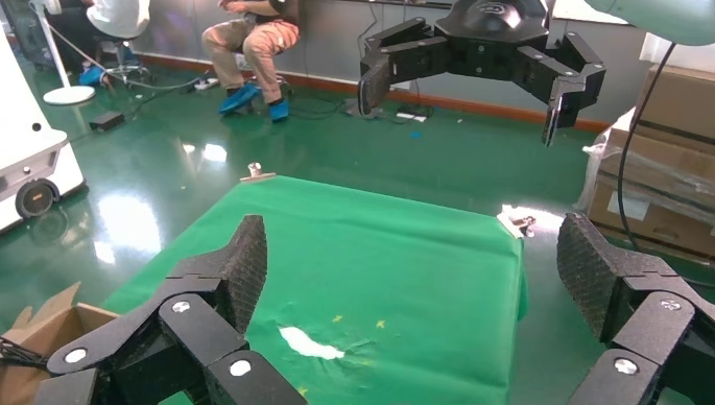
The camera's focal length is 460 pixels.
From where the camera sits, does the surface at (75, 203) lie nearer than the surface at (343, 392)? No
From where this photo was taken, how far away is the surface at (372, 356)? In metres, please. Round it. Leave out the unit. 0.6
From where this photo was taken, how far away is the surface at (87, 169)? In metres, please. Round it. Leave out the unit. 2.5
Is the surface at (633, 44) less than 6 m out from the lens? Yes
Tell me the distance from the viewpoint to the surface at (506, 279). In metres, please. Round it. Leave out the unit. 0.7
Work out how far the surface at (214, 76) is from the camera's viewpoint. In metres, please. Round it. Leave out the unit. 3.8
